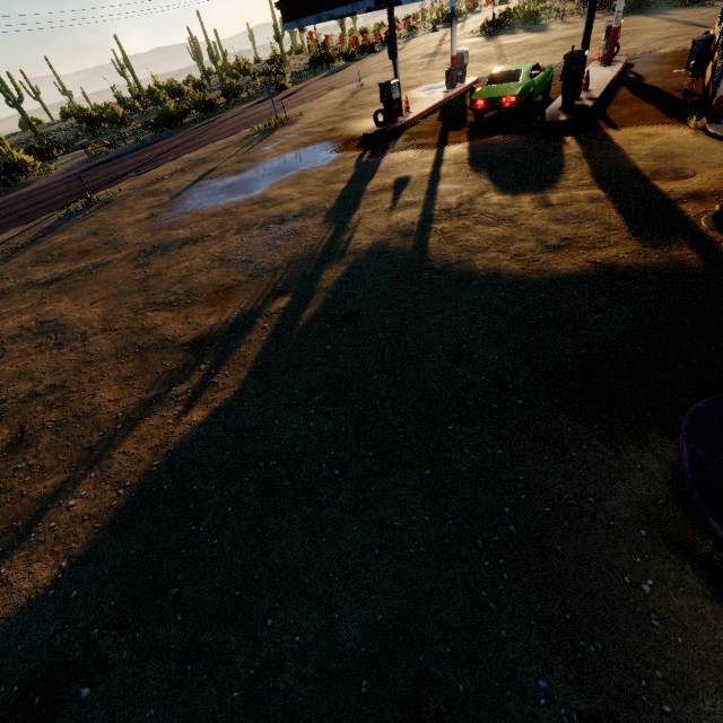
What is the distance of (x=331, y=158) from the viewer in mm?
14477

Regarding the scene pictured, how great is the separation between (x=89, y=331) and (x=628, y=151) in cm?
1387

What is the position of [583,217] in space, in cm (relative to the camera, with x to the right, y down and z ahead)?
(456, -296, 742)

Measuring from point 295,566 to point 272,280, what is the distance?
6.07 meters

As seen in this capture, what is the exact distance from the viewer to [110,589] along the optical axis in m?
3.91

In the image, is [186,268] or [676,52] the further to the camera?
[676,52]

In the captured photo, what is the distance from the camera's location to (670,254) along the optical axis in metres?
5.93

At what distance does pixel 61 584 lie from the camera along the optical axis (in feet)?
13.2

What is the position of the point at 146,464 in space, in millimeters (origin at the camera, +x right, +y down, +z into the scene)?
(-2979, 1431, 5004)

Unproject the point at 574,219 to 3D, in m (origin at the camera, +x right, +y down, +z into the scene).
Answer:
(4.38, -2.92, 7.44)

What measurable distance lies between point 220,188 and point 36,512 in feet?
42.6

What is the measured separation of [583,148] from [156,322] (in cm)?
1199

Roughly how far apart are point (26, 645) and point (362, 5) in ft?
55.6

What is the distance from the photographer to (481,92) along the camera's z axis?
1356 centimetres

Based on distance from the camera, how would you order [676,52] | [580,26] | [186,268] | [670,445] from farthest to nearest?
[580,26], [676,52], [186,268], [670,445]

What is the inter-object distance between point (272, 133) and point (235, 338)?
1797cm

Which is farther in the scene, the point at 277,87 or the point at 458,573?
the point at 277,87

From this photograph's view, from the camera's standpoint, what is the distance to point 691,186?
24.3 ft

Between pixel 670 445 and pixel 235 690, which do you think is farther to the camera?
pixel 670 445

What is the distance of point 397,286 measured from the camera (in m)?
6.99

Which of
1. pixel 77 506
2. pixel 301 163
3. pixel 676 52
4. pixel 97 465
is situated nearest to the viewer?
pixel 77 506

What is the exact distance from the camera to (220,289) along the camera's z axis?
27.2 ft

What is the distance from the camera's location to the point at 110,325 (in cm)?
799
